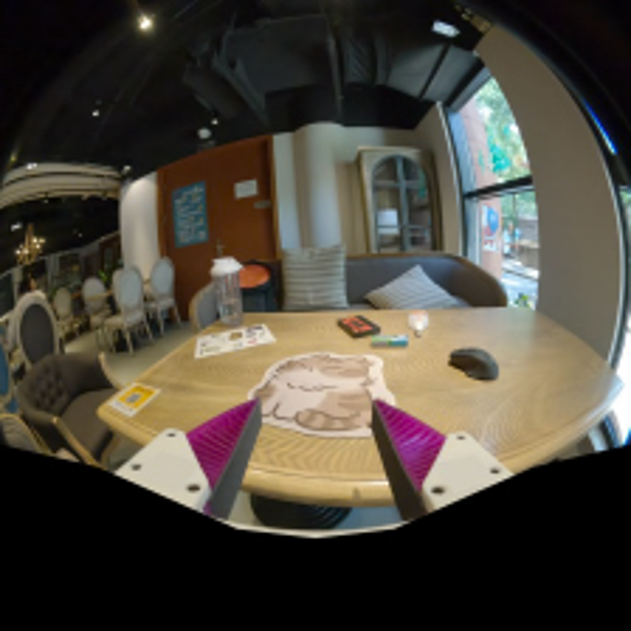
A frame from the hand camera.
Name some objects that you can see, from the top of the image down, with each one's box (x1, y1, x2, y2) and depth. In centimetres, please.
1. glass door cabinet: [358, 146, 442, 254]; 221.5 cm
2. white printed paper: [234, 180, 259, 200]; 271.6 cm
3. striped cushion: [282, 245, 349, 310]; 157.5 cm
4. clear plastic bottle: [211, 256, 242, 327]; 68.8 cm
5. white dining chair: [146, 256, 180, 335]; 271.7 cm
6. striped cushion: [363, 265, 462, 310]; 139.5 cm
7. white dining chair: [104, 268, 152, 355]; 215.9 cm
8. red and black box: [338, 316, 380, 338]; 63.8 cm
9. white printed paper: [194, 324, 276, 358]; 64.3 cm
10. black computer mouse: [448, 346, 499, 380]; 37.6 cm
11. yellow card: [110, 383, 161, 417]; 36.3 cm

